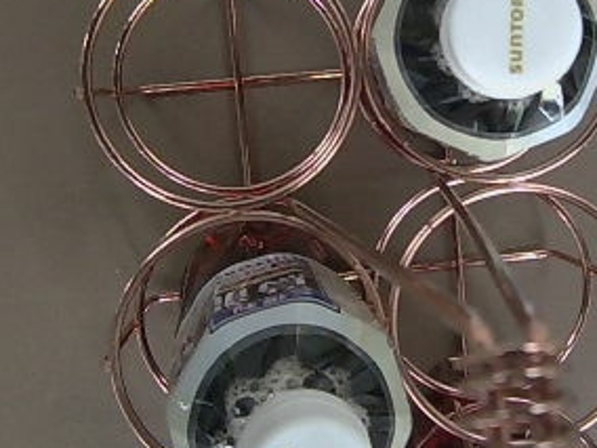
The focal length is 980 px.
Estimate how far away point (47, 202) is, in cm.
41.1
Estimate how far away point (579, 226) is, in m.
0.439
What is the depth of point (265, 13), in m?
0.423
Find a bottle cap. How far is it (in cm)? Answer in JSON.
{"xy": [511, 24], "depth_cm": 21.5}
